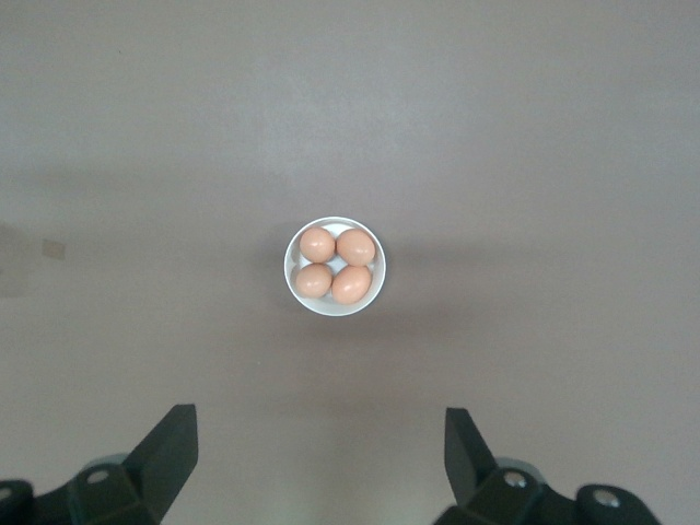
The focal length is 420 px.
**To aim straight at the orange-brown egg at (317,243), how far up or down in the gripper frame should the gripper travel?
(A) down: 4.6 centimetres
(B) up: 4.6 centimetres**
B

**Does the TCP fall short of the bowl at (324,305) after 21 centimetres along its heading?
(A) Yes
(B) No**
A

**Quick one: lateral offset from the jaws to the orange-brown egg at (317,243)?
(A) left: 2.6 centimetres
(B) right: 2.6 centimetres**
A

**Left/right offset of the bowl at (324,305) with respect to the end effector?
(A) right: 2.0 centimetres
(B) left: 2.0 centimetres**
B

